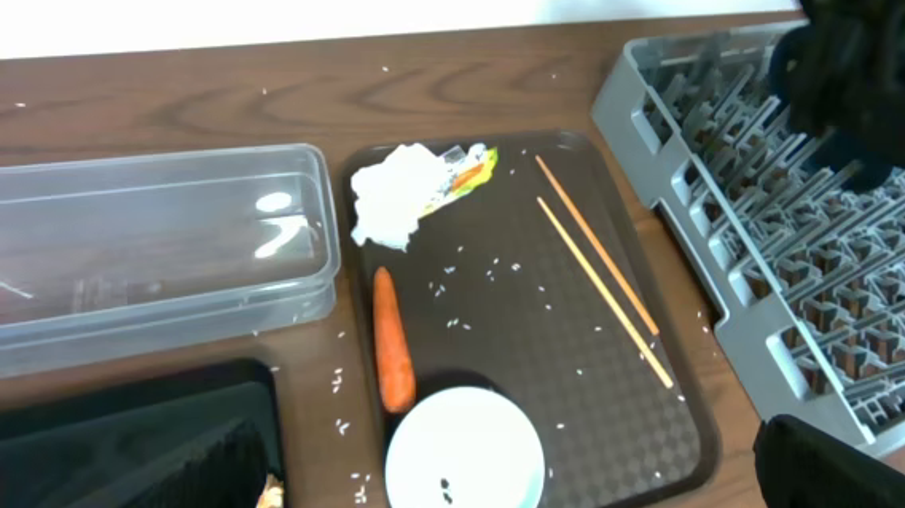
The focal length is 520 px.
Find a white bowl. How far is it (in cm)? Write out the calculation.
Position in the image: (466, 459)
Edges: (386, 466), (544, 466)
Apparent span = 544 - 386 = 158 px
Real span ≈ 11.9 cm
Depth = focal length * real span / apparent span = 520 * 11.9 / 158 = 39.2 cm
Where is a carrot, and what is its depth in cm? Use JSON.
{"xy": [394, 368], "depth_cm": 43.2}
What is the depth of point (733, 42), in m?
0.636
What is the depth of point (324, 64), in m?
0.607
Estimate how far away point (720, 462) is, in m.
0.463
